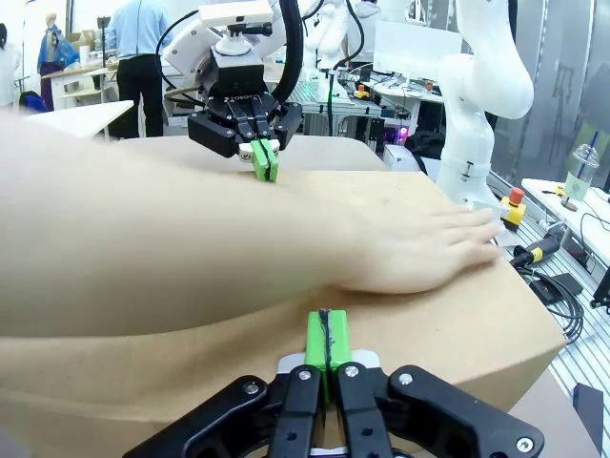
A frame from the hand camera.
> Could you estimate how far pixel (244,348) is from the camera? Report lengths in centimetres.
Close to 17.1 cm.
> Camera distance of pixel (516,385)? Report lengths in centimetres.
I'd say 17.9 cm.
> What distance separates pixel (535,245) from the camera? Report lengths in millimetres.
643 mm from the camera.
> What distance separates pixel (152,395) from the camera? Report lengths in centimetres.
14.2 cm.
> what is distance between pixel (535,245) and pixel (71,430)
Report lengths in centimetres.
They're about 82.7 cm apart.
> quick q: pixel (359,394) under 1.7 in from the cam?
No.
